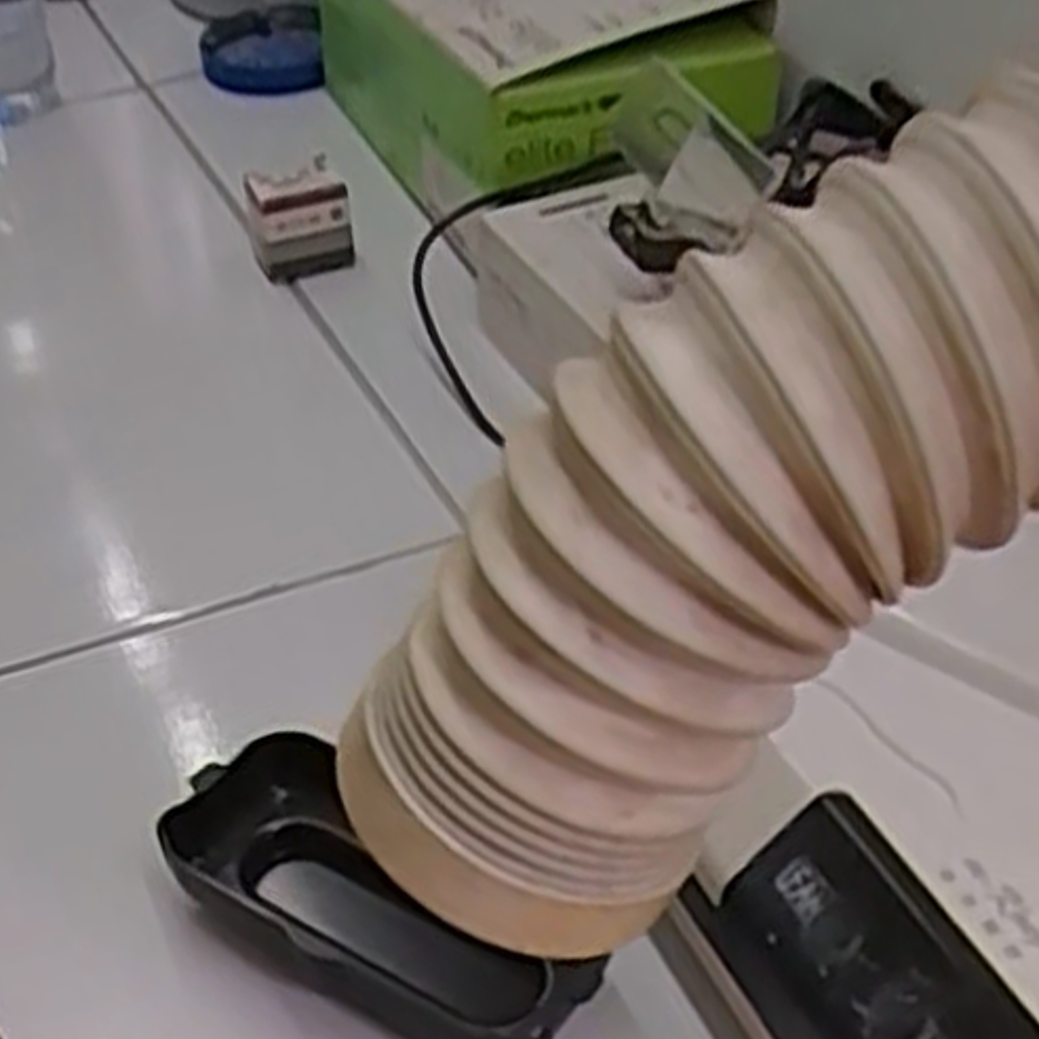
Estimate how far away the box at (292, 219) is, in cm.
60.6
